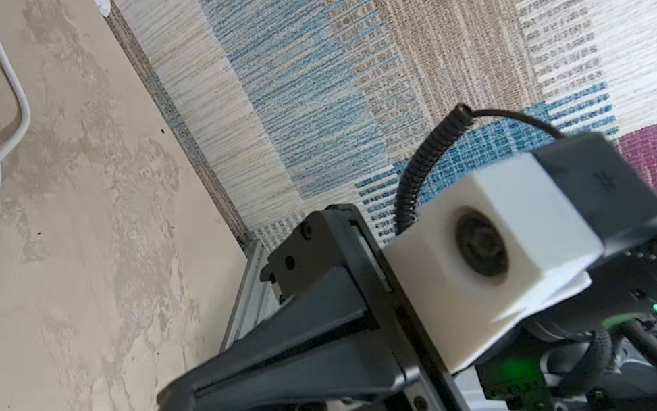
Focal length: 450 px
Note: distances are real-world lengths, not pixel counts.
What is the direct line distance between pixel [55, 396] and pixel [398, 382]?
11 in

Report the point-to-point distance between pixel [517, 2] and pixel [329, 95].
9 in

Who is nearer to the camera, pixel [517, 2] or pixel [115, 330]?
Pixel [115, 330]

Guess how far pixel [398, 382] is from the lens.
7 in

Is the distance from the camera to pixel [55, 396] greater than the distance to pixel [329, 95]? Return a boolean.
False

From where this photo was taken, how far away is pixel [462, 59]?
25 in

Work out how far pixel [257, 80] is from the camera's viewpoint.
26 in

